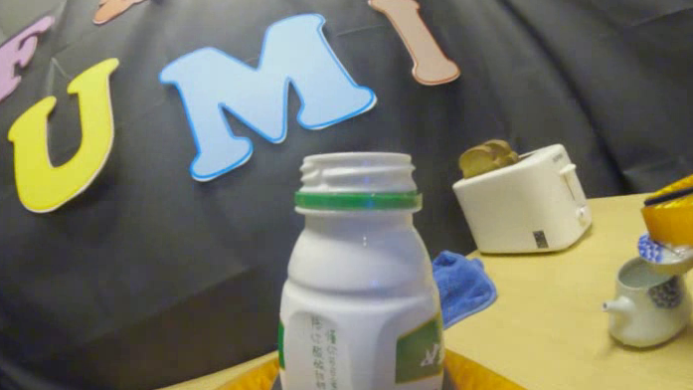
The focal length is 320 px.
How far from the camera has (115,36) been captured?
1.826 feet

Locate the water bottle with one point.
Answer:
(358, 329)

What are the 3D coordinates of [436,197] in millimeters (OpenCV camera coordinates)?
(184, 4, 629)

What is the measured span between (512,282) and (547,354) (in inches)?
7.98

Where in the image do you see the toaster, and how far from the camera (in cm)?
[524,199], 43.6 cm

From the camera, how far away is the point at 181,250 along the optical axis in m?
0.53

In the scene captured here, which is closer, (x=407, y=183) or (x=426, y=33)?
(x=407, y=183)

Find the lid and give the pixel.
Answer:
(669, 252)

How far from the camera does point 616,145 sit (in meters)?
0.55

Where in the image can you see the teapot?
(646, 310)

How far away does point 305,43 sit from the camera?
2.051 ft

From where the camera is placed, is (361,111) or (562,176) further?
(361,111)

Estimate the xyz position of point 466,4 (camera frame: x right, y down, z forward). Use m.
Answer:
(0.330, -0.614, 0.698)

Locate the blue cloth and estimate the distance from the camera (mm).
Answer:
[460,285], 424 mm

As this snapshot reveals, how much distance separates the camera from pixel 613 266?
290 millimetres

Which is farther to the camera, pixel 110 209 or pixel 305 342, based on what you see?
pixel 110 209

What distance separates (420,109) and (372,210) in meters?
0.62

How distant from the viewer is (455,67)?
68.4 cm

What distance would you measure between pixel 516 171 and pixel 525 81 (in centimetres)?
40.9

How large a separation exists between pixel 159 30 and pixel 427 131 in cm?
69.5

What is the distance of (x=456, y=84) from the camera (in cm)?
67.7

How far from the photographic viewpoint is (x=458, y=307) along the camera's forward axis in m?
0.39
